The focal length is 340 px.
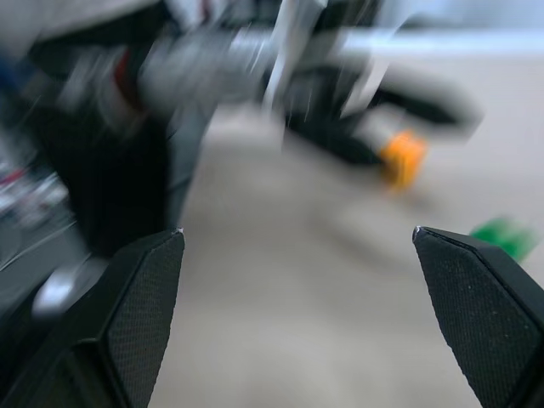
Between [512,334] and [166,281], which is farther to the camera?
[166,281]

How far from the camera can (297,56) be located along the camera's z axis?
24.3 cm

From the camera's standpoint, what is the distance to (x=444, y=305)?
8.5 centimetres

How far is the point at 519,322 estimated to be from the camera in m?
0.061

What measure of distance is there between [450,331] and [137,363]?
0.241 feet

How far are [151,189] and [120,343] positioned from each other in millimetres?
982

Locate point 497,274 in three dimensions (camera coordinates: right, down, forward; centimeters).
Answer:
(4.8, 1.5, 6.8)

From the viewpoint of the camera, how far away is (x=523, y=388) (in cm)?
6.1

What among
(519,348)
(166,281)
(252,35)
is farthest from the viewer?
(252,35)

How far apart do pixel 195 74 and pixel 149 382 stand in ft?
0.908

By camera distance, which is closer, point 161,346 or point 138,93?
point 161,346

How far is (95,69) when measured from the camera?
319 millimetres

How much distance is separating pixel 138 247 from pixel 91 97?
0.311 m

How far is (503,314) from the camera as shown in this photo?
0.211 feet

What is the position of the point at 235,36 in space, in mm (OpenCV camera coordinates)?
(-27, -142, 283)

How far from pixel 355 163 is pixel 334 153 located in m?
0.016

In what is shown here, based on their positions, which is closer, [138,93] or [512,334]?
[512,334]

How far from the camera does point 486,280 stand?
6.9cm

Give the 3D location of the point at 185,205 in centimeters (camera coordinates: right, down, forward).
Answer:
(-7.7, 0.1, 32.2)

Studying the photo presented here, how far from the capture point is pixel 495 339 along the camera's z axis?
67 millimetres

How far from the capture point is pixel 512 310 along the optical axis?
62 millimetres

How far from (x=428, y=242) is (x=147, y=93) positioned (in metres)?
0.305

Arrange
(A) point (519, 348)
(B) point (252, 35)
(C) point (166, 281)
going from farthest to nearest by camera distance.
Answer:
(B) point (252, 35) > (C) point (166, 281) > (A) point (519, 348)
